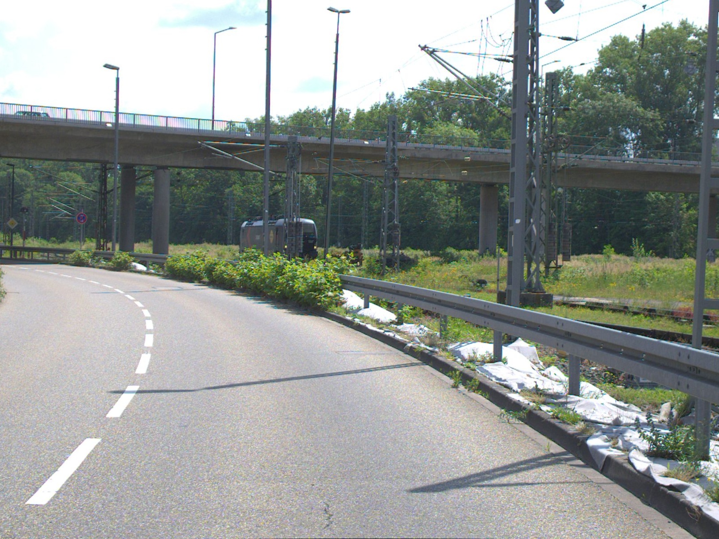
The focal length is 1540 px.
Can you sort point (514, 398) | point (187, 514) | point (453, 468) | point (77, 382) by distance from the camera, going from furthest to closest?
point (77, 382)
point (514, 398)
point (453, 468)
point (187, 514)

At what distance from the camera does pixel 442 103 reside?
4499 cm

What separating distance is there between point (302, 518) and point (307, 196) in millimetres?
68398

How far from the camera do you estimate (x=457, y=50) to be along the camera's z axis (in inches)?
1713

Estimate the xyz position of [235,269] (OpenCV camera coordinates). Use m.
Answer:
(-3.90, -0.01, 48.51)

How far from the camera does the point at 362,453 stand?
1101cm

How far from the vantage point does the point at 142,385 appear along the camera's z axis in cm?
1605

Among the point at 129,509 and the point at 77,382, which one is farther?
the point at 77,382

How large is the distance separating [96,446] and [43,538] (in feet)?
11.3

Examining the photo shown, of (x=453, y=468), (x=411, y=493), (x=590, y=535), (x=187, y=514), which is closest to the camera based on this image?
(x=590, y=535)

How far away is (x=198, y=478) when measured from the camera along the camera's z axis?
9.78m

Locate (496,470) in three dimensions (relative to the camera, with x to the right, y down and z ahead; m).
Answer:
(0.91, 1.33, 10.29)

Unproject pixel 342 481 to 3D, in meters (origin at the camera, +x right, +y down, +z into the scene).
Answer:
(-0.11, 1.35, 9.84)

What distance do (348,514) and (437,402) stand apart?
19.8ft

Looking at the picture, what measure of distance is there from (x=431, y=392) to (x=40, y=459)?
5701 mm

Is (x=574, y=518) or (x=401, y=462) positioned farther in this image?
(x=401, y=462)

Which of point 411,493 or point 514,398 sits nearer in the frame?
point 411,493

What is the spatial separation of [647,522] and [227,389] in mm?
7774

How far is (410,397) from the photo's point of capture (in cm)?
1501

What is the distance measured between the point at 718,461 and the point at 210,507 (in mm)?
3574

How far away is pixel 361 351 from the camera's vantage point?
21011 millimetres

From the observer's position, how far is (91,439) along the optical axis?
11.6m

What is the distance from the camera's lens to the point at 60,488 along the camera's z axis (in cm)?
949
